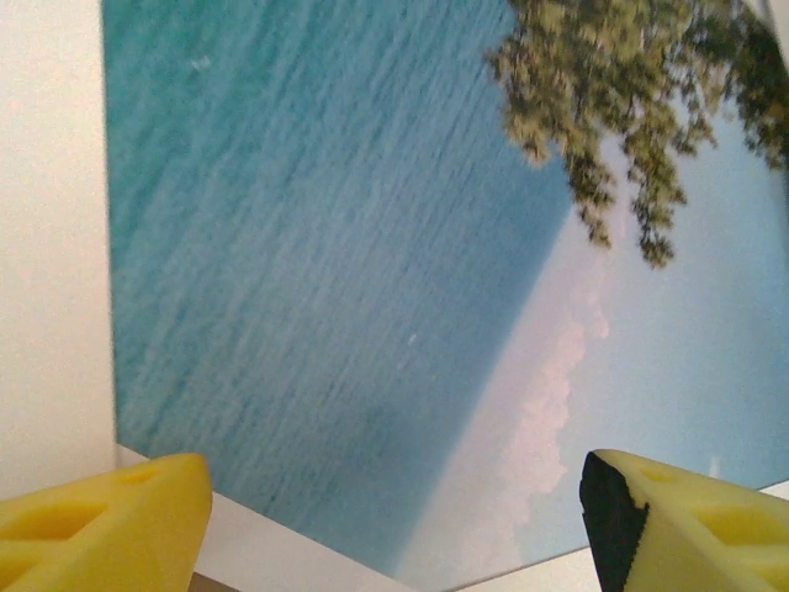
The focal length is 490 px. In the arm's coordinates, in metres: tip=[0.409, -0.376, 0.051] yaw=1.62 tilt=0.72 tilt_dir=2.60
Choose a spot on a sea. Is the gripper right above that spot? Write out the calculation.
Sea: at (347, 247)
Where the gripper would land: (342, 451)
Offset right in the picture ≈ 0.001 m
Offset up in the picture ≈ 0.052 m
Picture right, in the arm's axes = (cos(yaw), sin(yaw)) = (cos(1.62), sin(1.62)) = (-0.049, 0.999)
Picture up, in the arm's axes = (-sin(yaw), cos(yaw)) = (-0.999, -0.049)
Move = offset right * picture right + offset up * picture up = 0.001 * (-0.049, 0.999) + 0.052 * (-0.999, -0.049) = (-0.052, -0.002) m
New position = tip + move = (0.409, -0.376) + (-0.052, -0.002) = (0.357, -0.378) m
Length of the move = sqrt((-0.052)^2 + (-0.002)^2) = 0.052 m
Lined up (within 0.02 m)? 0.052 >= 0.02, so no
